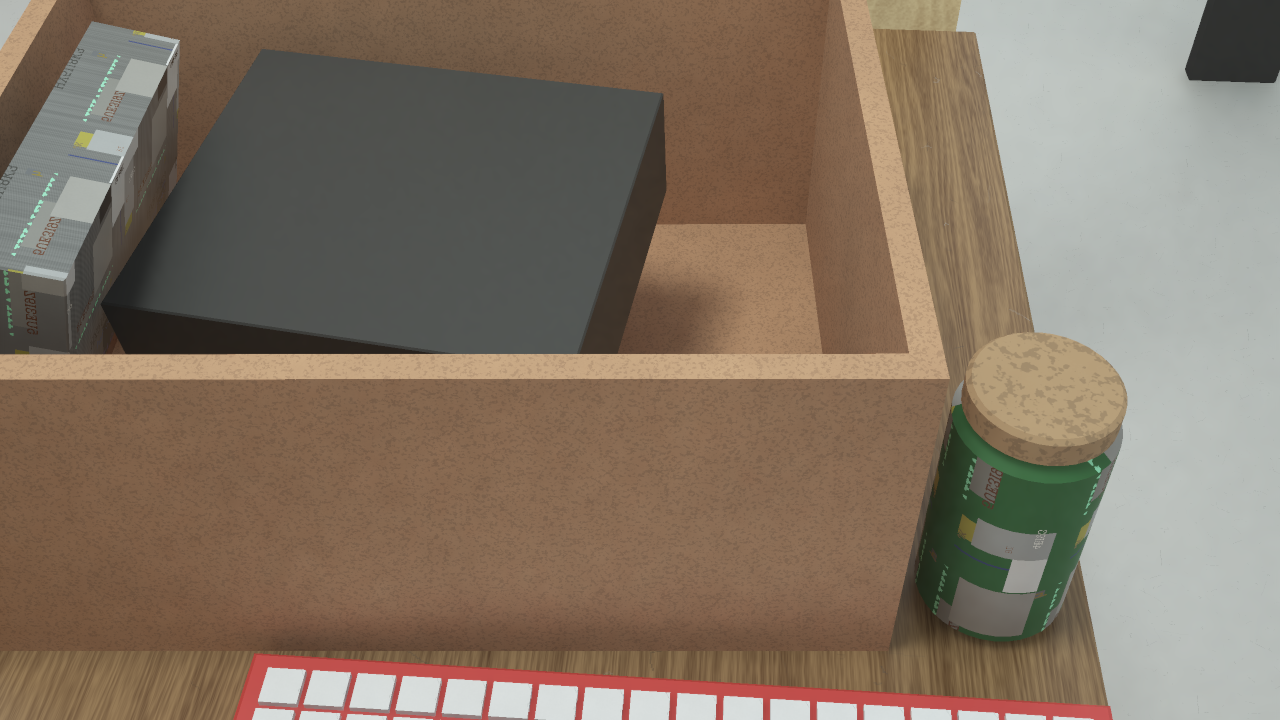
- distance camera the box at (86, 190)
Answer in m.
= 0.537
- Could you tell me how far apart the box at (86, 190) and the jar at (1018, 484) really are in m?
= 0.380
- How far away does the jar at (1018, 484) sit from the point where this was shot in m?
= 0.517
